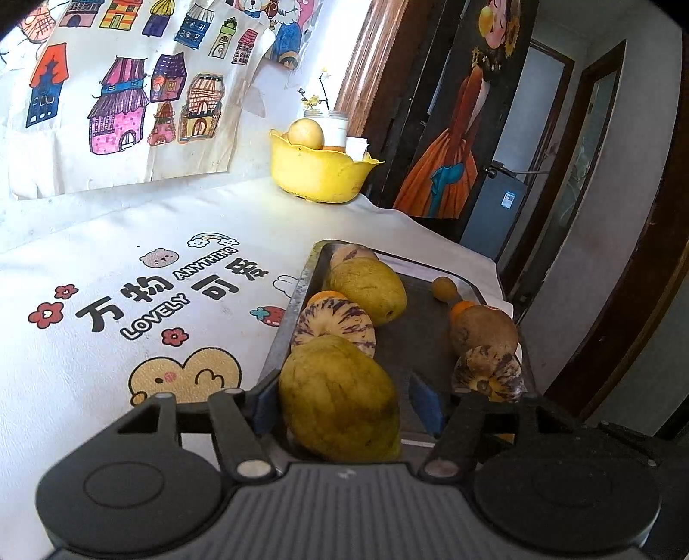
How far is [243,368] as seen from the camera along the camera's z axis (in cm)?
18.6

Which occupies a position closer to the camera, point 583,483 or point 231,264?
point 583,483

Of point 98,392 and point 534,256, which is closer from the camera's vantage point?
point 98,392

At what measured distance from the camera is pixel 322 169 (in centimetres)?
47.6

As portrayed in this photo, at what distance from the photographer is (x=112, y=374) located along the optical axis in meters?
0.14

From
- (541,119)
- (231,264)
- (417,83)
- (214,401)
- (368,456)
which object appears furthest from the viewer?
(541,119)

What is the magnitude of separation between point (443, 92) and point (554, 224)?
1675 mm

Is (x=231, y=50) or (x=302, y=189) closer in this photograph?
(x=231, y=50)

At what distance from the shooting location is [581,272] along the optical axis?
1.12m

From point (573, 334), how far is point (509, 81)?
112.9 centimetres

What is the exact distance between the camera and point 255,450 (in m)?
0.07

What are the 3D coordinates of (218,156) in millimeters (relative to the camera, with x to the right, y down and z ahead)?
(-204, -226, 439)

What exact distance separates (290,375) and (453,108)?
1087 millimetres

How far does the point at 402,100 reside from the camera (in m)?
0.72

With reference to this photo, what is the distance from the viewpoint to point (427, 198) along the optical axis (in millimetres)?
1091

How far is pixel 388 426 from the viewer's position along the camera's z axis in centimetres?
12.1

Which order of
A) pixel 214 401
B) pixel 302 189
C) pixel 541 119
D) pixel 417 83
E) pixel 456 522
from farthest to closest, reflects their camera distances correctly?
pixel 541 119 > pixel 417 83 > pixel 302 189 > pixel 214 401 > pixel 456 522

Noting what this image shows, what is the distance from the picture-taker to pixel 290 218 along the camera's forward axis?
439 millimetres

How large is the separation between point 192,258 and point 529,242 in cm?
242.9

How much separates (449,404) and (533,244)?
246.9 cm

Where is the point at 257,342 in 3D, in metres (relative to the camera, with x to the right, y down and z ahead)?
(-0.061, 0.029, 0.211)

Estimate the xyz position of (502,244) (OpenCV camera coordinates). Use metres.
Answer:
(1.005, -0.361, 1.883)

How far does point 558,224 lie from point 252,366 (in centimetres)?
243.8
